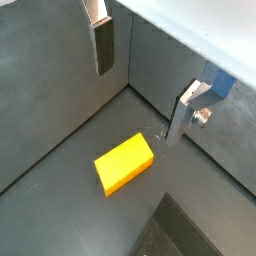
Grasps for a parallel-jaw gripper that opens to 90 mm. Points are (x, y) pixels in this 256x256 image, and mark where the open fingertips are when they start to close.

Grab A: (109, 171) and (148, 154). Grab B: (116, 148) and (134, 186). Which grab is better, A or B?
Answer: B

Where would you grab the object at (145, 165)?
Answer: [[116, 144], [133, 191]]

